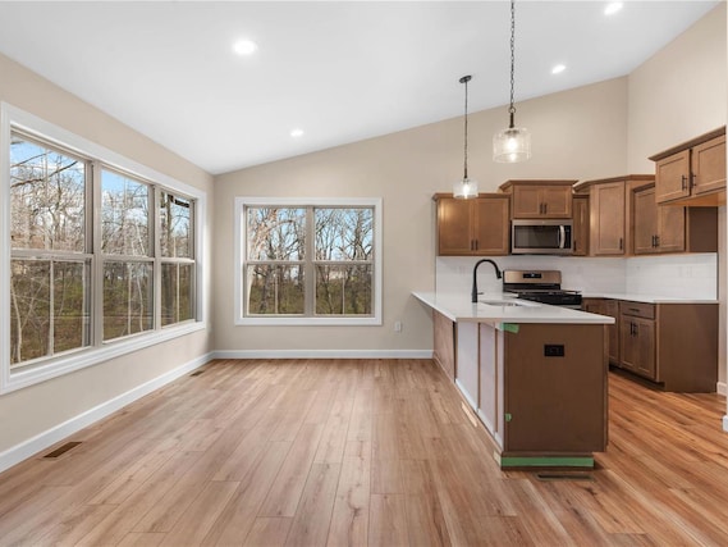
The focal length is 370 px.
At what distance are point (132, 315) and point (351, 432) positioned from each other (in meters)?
2.47

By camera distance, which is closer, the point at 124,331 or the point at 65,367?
the point at 65,367

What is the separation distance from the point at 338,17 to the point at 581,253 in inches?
157

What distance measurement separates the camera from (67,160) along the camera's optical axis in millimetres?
2937

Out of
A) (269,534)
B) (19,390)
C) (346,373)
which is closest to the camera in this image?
(269,534)

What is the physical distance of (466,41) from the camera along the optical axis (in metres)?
3.29

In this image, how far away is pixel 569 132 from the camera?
5016 mm

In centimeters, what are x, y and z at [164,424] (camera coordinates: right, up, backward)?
(-154, -117, -295)

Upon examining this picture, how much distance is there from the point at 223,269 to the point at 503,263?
3839mm

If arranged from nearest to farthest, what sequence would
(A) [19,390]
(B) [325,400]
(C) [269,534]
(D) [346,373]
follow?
1. (C) [269,534]
2. (A) [19,390]
3. (B) [325,400]
4. (D) [346,373]

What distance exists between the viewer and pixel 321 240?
17.2ft

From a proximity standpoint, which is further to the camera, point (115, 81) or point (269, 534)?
point (115, 81)

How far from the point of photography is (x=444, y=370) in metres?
4.28

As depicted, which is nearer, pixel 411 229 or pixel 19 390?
pixel 19 390

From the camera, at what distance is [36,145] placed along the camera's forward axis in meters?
2.67

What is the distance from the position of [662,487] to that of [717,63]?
13.7ft

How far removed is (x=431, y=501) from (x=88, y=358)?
2765 millimetres

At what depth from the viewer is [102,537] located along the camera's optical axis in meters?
1.69

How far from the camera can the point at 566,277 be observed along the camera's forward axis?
4938 millimetres

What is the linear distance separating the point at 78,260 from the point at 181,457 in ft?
5.87

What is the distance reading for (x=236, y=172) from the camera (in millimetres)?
5197

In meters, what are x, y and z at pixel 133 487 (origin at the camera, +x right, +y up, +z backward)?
(-1.25, -1.16, -2.08)

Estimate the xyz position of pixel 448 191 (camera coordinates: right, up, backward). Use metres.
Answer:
(1.16, 1.12, -5.05)
